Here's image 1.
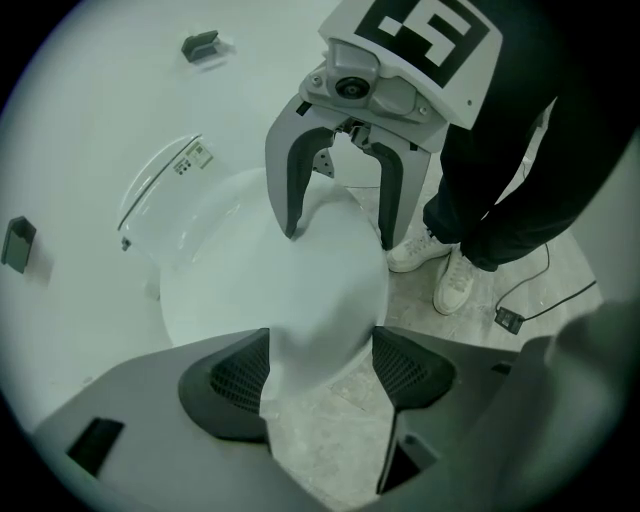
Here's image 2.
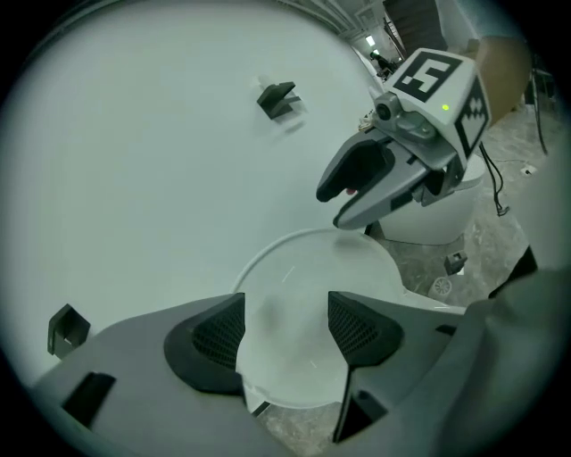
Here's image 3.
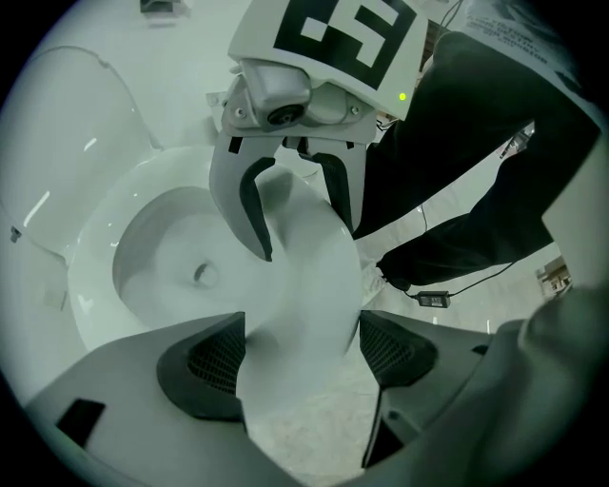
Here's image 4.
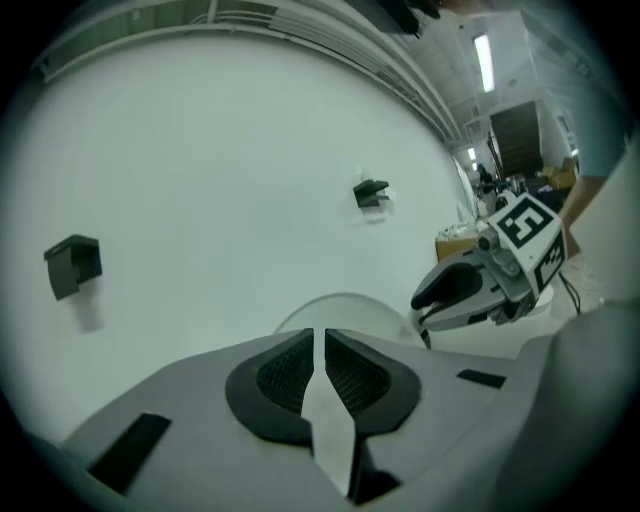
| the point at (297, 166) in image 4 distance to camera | 51.6 cm. |
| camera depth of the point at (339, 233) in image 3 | 11.7 cm. |
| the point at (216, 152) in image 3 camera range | 7.6 cm. |
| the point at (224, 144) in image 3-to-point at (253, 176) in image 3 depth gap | 2.1 cm. |
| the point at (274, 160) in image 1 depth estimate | 10.8 cm. |
